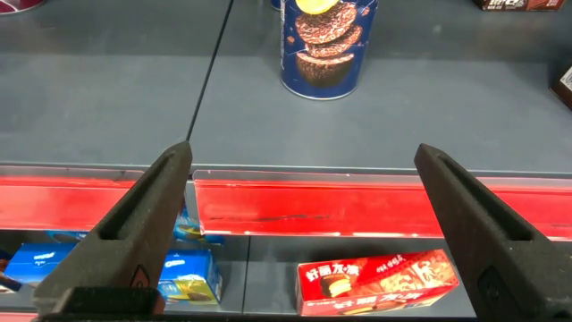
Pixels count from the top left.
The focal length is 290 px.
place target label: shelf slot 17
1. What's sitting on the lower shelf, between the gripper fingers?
A red snack box
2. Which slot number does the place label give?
The label gives shelf slot 17.
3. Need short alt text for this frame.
Gripper facing shelves of packaged snacks
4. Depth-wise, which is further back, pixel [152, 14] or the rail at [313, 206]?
pixel [152, 14]
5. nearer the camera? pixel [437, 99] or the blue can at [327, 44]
the blue can at [327, 44]
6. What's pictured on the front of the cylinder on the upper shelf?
Round chocolate cookies
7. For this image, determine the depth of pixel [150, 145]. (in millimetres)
roughly 205 mm
